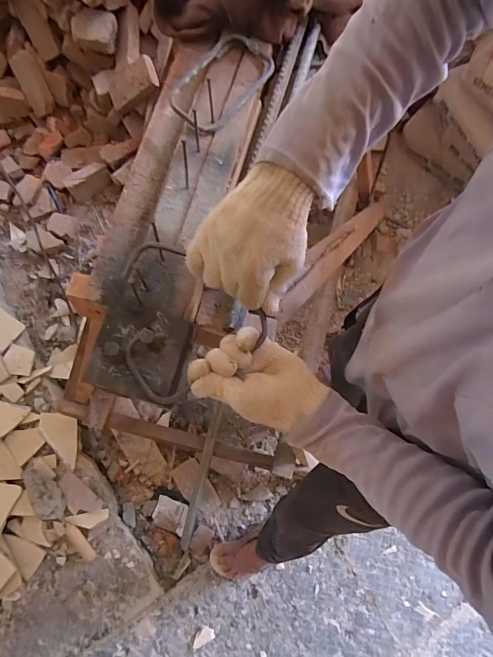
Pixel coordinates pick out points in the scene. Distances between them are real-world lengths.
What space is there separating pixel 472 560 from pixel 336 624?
3.093 ft

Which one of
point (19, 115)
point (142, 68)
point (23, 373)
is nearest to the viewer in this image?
point (23, 373)

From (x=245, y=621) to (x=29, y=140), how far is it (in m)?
1.799

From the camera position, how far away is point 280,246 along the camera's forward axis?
1.167 feet

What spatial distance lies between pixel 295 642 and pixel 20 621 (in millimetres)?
784

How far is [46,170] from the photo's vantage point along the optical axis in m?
1.440

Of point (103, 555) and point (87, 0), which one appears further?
point (87, 0)

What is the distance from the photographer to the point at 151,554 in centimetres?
107.7

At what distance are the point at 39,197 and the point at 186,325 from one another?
4.162 ft

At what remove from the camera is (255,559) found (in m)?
0.979

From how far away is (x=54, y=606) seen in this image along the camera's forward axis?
3.253 feet

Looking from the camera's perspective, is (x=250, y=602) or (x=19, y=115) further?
(x=19, y=115)

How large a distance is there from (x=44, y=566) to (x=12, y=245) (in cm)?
114.0

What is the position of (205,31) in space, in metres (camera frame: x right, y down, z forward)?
(-0.055, -0.405, 0.580)

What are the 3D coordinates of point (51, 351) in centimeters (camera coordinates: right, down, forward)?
(-65.9, 9.3, 128.1)

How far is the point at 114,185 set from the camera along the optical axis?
1497 millimetres

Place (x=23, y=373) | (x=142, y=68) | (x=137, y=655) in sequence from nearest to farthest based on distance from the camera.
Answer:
(x=137, y=655), (x=23, y=373), (x=142, y=68)

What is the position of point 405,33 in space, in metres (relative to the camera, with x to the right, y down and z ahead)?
(0.123, -0.221, 0.315)

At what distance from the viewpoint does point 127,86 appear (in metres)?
1.310

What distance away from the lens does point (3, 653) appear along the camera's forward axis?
37.28 inches

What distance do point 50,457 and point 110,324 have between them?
88.5 centimetres

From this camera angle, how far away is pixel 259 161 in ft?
1.170

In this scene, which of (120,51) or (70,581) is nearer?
(70,581)
